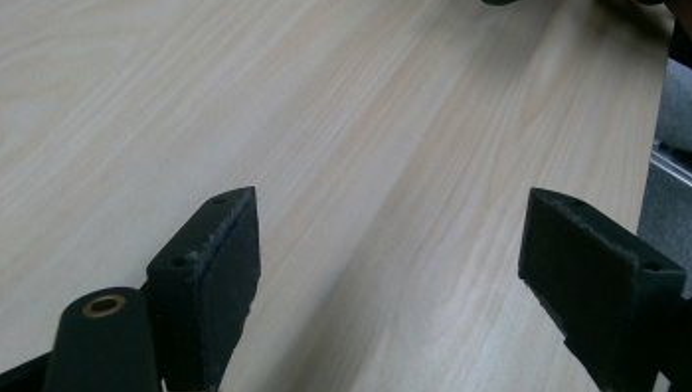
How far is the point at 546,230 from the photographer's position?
0.090 m

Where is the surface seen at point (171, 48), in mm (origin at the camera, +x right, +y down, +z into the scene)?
(-76, -64, 186)

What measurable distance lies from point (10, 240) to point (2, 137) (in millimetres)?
40

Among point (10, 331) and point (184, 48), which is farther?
point (184, 48)

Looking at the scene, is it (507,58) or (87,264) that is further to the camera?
(507,58)

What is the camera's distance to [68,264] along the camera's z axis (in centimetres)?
13.8

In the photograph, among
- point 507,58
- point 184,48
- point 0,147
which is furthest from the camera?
point 507,58

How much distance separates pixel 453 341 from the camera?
0.153 m

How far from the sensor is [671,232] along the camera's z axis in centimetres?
101.3

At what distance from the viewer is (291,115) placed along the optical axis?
0.599 feet

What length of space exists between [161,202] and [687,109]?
4.881 feet

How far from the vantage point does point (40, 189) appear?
5.76 inches

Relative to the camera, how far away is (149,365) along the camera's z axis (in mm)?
55

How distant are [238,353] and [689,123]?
145.1 cm

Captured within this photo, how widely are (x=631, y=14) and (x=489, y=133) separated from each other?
0.551ft

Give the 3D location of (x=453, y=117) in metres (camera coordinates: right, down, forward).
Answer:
(0.051, -0.037, 0.202)

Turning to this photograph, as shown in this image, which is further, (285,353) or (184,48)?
(184,48)

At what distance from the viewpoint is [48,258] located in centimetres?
13.7

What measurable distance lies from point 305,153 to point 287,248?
4.2 centimetres

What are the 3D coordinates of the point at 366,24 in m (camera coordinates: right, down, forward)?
(0.011, -0.088, 0.219)

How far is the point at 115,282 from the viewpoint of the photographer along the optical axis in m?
0.138

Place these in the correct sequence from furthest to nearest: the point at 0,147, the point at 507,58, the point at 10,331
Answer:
the point at 507,58
the point at 0,147
the point at 10,331

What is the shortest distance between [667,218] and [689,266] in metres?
0.120
